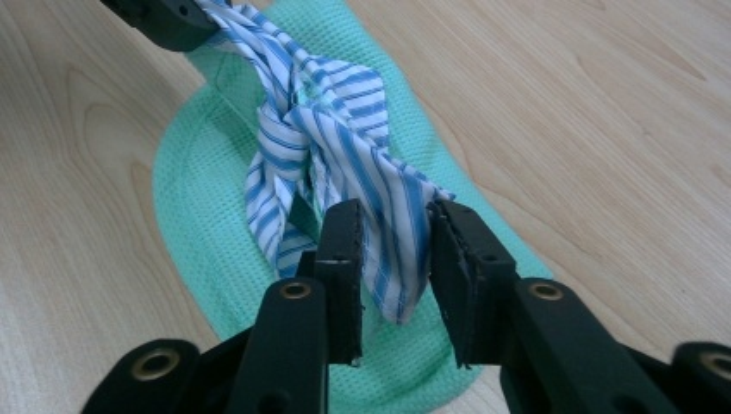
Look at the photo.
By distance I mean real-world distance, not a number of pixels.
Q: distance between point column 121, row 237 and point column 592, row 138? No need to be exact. That's roughly 23 cm.
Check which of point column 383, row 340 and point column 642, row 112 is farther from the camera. The more distant is point column 642, row 112.
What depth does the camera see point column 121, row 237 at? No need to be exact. Point column 121, row 237 sits about 16 cm away.
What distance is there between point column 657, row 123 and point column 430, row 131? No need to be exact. About 13 cm apart.
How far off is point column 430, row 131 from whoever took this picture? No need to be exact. 17 cm or so.
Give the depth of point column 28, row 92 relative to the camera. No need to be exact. The depth is 18 cm.
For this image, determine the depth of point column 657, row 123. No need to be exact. Approximately 20 cm.
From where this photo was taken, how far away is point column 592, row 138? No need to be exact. Looks like 19 cm.
